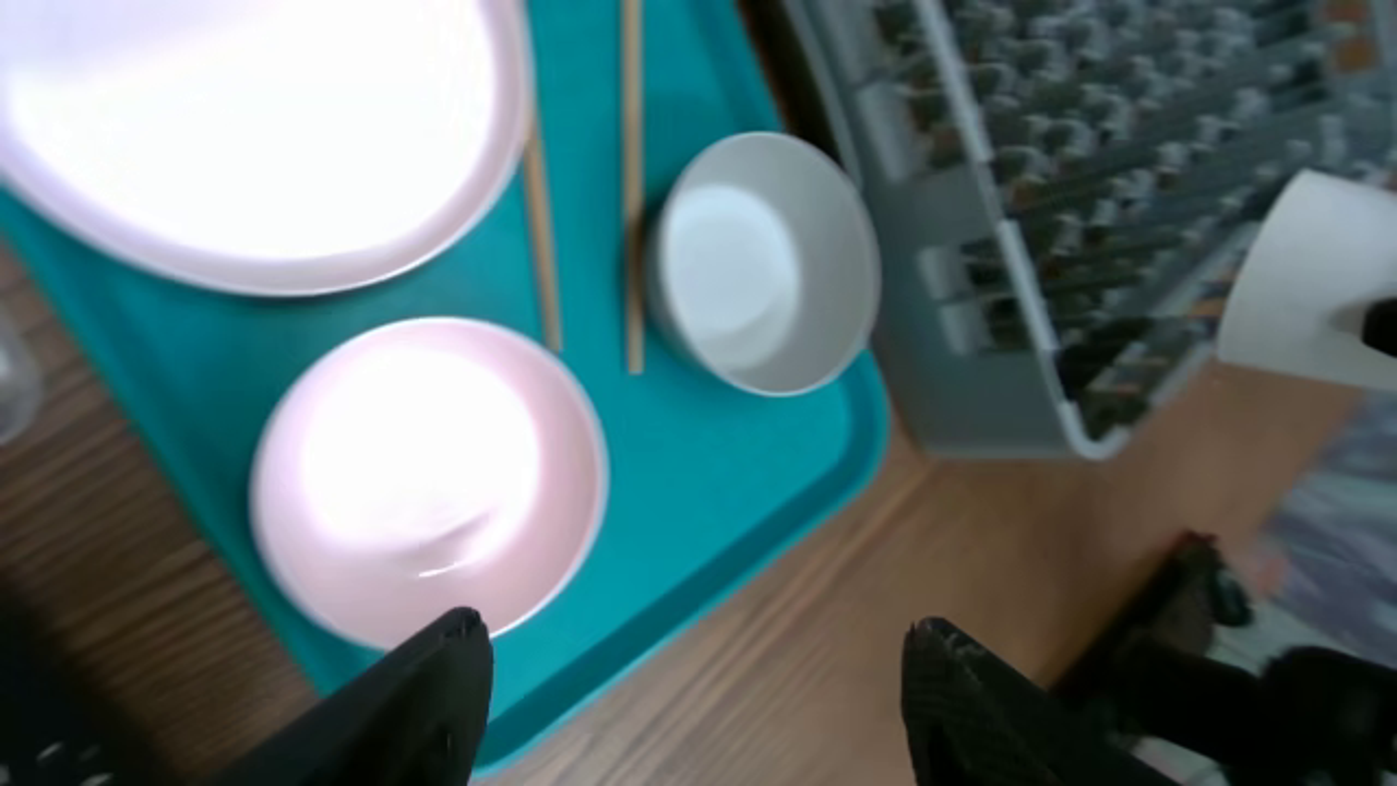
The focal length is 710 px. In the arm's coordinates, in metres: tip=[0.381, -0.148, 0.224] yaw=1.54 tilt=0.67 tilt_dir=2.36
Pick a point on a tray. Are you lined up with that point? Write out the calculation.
Tray: at (738, 466)
Where the gripper would land if it went straight down: (438, 483)
Error right in the picture ~ 0.151 m
Error up in the picture ~ 0.002 m
Picture right, in the arm's axes = (cos(yaw), sin(yaw)) = (cos(1.54), sin(1.54)) = (0.031, 1.000)
Picture up, in the arm's axes = (-sin(yaw), cos(yaw)) = (-1.000, 0.031)
Move = error right * picture right + error up * picture up = 0.151 * (0.031, 1.000) + 0.002 * (-1.000, 0.031) = (0.003, 0.151) m
New position = tip + move = (0.381, -0.148) + (0.003, 0.151) = (0.384, 0.003) m
Distance to move = sqrt(0.003**2 + 0.151**2) = 0.151 m
Lined up (within 0.02 m)? 0.151 >= 0.02, so no
